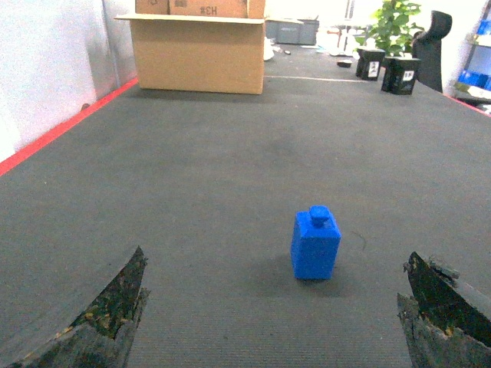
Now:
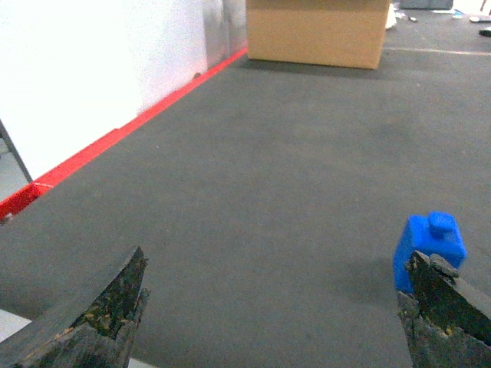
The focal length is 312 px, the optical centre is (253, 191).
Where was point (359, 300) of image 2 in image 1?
[266, 294]
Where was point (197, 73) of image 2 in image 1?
[85, 104]
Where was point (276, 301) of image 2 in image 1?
[191, 312]
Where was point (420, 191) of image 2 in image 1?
[306, 194]
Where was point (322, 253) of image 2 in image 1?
[229, 260]
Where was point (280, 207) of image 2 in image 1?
[185, 225]
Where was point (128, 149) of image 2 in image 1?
[7, 189]
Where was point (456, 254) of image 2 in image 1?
[333, 237]
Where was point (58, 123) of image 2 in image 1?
out of view
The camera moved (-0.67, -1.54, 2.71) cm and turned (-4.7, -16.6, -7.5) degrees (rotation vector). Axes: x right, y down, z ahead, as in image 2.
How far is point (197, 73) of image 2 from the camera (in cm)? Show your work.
Same point in image 1: (85, 104)
Lens distortion: small
With the camera's turn undone = (85, 104) rotated by (4.7, 16.6, 7.5) degrees = (198, 71)
Parallax in y = 71 − 73 = -2 px, too small to triangulate
Depth ≈ 99.2 cm
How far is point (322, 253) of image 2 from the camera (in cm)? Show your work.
Same point in image 1: (229, 260)
Lens distortion: small
With the camera's turn undone = (229, 260) rotated by (4.7, 16.6, 7.5) degrees = (313, 237)
Parallax in y = 237 − 253 = -16 px
Pixels from centre = 237 − 191 = 46 px
Depth = (focal length × move down − pixels from centre × move ahead) / parallax = (312 × (-1.54) − 46 × 2.71) / (-16) = (-480.48 − 124.66) / (-16) = -605.14 / (-16) = 37.8 cm
